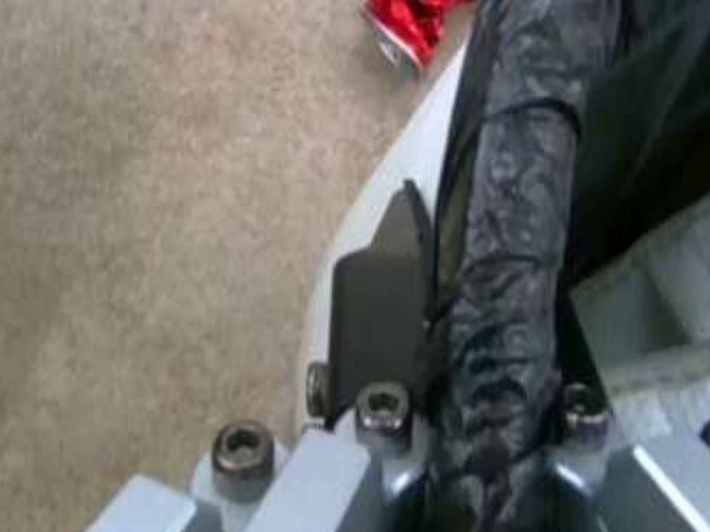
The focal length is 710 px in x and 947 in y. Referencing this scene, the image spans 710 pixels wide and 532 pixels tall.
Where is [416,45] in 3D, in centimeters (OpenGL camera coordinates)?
(4.0, 10.8, -45.5)

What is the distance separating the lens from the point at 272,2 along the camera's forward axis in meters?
0.490

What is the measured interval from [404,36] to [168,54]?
155 millimetres

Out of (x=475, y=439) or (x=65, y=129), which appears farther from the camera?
(x=65, y=129)

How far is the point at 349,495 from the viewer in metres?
0.084

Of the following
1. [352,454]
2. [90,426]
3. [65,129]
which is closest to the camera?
[352,454]

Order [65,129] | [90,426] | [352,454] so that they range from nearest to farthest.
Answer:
1. [352,454]
2. [90,426]
3. [65,129]

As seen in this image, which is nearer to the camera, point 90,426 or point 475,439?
point 475,439

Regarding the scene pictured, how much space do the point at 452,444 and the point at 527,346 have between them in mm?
16

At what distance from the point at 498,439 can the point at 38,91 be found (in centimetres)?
41.3

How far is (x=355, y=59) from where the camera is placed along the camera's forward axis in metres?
0.489

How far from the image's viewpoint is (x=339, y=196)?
45.5cm

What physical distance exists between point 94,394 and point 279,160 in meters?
0.154

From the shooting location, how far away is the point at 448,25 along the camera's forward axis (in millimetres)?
500

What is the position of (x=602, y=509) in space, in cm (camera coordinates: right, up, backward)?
(3.3, -2.4, -9.3)

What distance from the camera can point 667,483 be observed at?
0.082 m

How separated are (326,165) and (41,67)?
0.606ft

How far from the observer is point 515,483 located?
0.097 m

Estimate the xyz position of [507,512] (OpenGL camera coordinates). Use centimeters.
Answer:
(2.1, -2.5, -9.6)

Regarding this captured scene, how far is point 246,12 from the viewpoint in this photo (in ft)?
1.587

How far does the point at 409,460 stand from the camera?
0.331 ft

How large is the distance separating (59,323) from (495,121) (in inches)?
13.54
